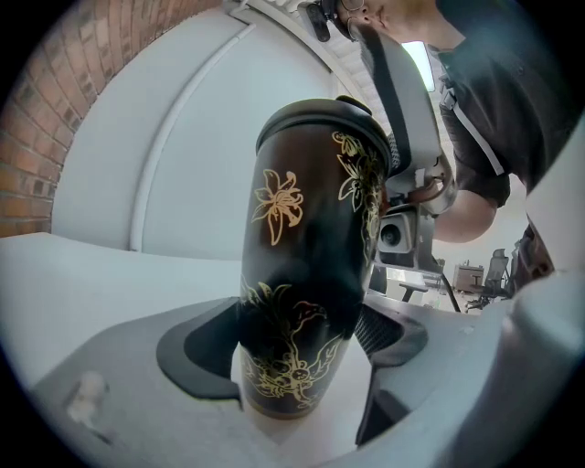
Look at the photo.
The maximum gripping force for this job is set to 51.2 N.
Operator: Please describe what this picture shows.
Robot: A wide-angle view shows a black tumbler with gold floral line designs between dark gripper jaws, with a person in dark clothing and a brick wall in the background.
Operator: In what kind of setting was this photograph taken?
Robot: It was taken indoors, in a room with white surfaces and a section of brick wall.
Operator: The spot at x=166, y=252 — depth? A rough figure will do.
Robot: 15 inches.
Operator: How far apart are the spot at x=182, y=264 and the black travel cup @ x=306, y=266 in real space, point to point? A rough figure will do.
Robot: 17 inches.
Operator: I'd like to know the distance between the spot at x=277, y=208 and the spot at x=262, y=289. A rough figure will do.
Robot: 2 inches.
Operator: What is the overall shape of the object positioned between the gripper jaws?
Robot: A tall, roughly cylindrical shape
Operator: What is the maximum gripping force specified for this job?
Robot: The maximum gripping force is 51.2 N.
